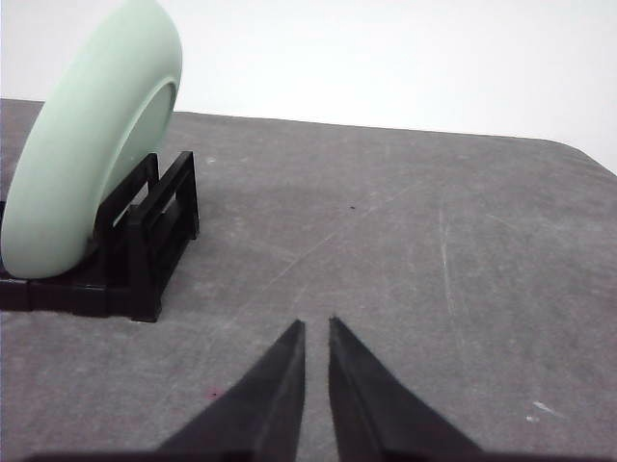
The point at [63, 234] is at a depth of 9.3in.
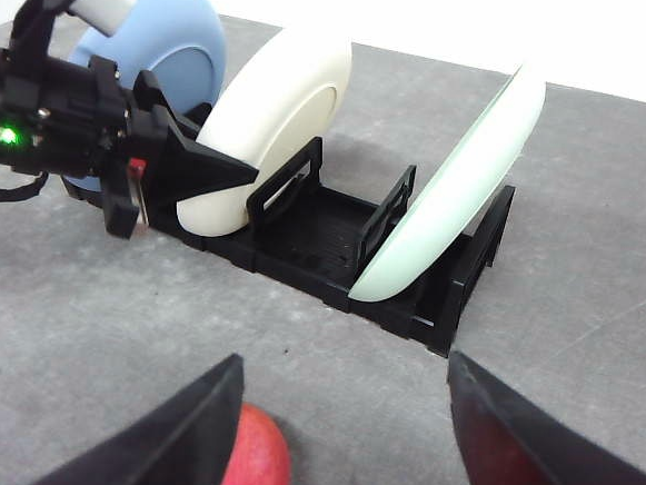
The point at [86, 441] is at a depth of 12.8in.
